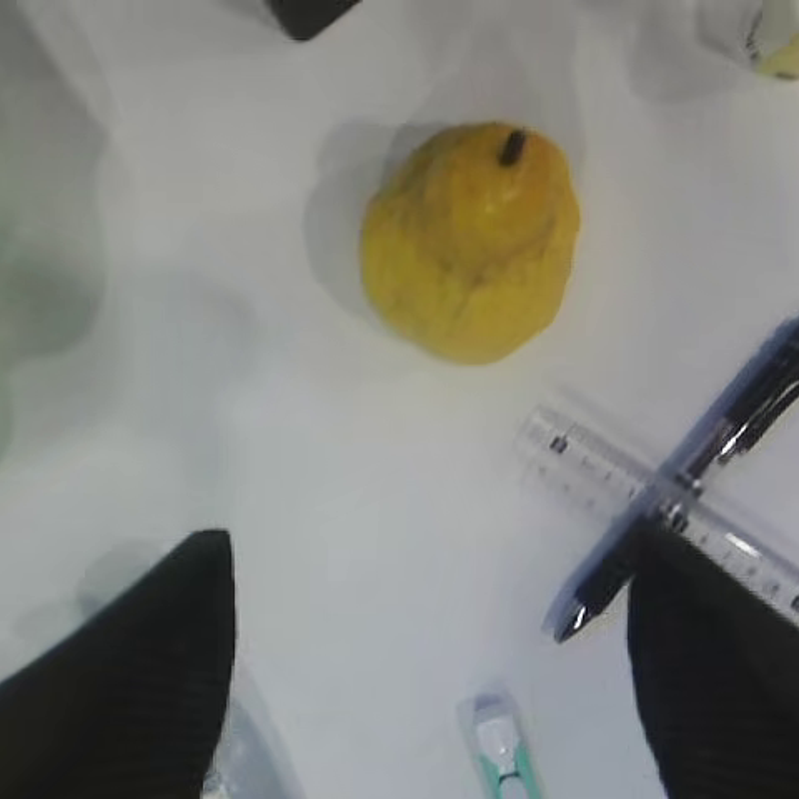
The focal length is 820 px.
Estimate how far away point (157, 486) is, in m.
0.293
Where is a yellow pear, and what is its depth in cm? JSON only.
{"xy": [470, 233], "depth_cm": 21.2}
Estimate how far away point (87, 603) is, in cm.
29.6
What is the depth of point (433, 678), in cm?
29.5
